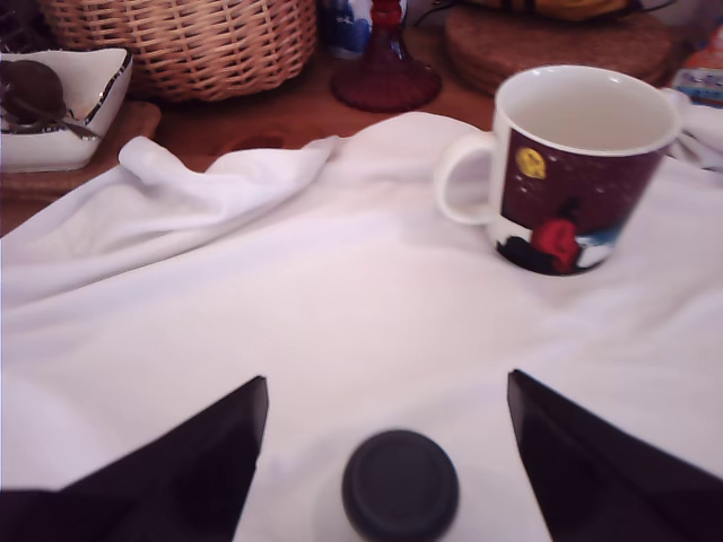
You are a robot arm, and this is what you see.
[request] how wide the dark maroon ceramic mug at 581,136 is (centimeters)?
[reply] 7.4 centimeters
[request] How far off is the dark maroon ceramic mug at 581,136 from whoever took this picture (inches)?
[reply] 11.1 inches
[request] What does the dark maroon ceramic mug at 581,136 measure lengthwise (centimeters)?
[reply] 10.6 centimeters
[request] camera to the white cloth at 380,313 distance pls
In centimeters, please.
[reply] 24.6 centimeters
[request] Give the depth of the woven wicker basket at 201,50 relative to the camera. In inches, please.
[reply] 13.9 inches
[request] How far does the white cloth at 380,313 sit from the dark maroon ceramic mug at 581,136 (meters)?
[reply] 0.151 meters
